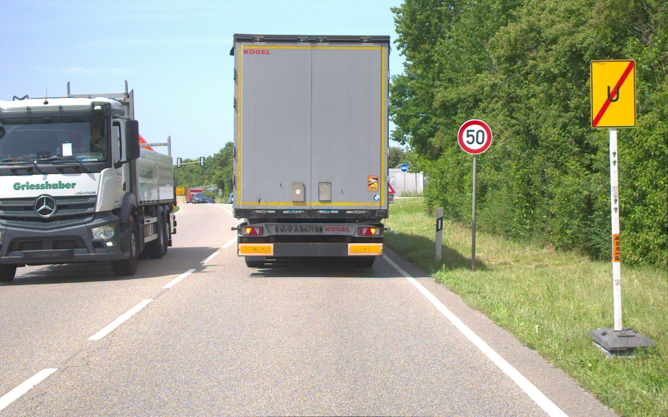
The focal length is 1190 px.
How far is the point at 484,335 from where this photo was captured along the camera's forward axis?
12.3 metres

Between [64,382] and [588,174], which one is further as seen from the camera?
[588,174]

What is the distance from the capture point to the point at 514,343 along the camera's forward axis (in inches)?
457

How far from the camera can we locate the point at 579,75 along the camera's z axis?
2269 centimetres

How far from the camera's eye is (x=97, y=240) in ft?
67.6

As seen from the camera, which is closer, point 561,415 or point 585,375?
point 561,415

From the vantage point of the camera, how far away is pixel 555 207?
25738 mm

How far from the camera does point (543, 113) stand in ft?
85.9

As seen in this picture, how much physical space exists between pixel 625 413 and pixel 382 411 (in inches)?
63.5

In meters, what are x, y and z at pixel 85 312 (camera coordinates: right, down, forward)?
(-3.03, 1.33, 14.65)

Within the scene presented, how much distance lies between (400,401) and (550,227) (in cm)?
1848

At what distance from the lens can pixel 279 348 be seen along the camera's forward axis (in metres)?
11.2

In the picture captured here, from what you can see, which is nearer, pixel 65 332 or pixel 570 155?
pixel 65 332

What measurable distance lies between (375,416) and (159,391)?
1.89 metres

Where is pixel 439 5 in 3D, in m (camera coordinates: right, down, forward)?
(4.48, -8.25, 49.73)

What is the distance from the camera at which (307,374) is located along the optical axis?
9680 millimetres

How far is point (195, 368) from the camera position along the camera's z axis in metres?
10.1

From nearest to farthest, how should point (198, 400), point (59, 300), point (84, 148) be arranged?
1. point (198, 400)
2. point (59, 300)
3. point (84, 148)

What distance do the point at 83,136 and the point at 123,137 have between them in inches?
35.6

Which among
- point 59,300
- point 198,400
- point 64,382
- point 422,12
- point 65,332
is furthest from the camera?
point 422,12

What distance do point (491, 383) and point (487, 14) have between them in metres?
32.4

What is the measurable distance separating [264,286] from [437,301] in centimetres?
337

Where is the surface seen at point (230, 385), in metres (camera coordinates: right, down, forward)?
(-0.77, 1.38, 9.12)
